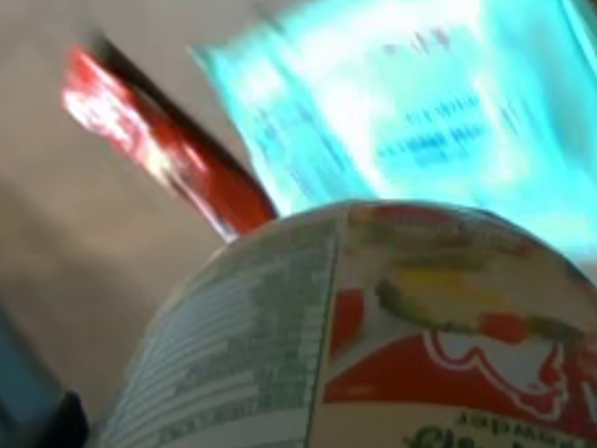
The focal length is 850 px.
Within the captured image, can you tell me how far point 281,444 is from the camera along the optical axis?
0.225 ft

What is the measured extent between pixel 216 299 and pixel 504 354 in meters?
0.031

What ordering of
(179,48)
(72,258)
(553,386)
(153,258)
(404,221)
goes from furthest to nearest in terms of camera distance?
(72,258) → (153,258) → (179,48) → (404,221) → (553,386)

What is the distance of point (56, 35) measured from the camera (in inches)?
12.75

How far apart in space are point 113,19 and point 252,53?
3.36 inches

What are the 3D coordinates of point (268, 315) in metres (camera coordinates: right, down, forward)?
(-0.003, 0.009, 0.083)

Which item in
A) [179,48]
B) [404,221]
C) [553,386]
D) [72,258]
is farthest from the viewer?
[72,258]

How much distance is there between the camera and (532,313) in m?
0.081

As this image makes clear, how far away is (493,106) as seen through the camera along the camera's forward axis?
17.8cm

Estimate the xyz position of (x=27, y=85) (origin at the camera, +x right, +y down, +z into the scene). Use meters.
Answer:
(-0.111, -0.058, 0.359)

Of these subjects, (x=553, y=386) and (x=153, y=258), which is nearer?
(x=553, y=386)

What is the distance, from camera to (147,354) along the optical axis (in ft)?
0.304

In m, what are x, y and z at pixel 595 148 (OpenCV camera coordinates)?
(0.061, -0.016, 0.169)

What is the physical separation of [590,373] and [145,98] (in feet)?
0.814

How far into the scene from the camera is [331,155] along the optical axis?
22.4 cm

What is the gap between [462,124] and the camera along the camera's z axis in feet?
0.612

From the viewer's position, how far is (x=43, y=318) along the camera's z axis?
0.504 m

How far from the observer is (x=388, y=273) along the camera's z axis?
84mm

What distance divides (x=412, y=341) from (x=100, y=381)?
0.454 meters

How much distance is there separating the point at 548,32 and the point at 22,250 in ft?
1.181

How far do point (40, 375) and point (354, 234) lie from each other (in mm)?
510

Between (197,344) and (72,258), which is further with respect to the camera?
(72,258)

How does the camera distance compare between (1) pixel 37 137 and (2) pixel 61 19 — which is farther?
(1) pixel 37 137
